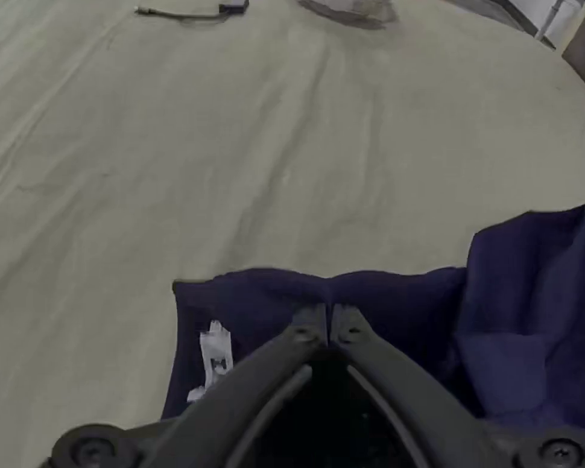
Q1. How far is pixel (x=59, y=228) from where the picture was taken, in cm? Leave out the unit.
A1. 22.8

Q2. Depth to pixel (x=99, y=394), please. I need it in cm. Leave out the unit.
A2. 18.3

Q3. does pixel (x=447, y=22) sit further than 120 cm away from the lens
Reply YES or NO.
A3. NO.

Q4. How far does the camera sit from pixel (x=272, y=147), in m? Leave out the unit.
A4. 0.307

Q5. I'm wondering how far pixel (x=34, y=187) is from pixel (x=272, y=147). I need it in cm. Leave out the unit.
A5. 21.6

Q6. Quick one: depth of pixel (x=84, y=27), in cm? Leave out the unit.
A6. 35.9

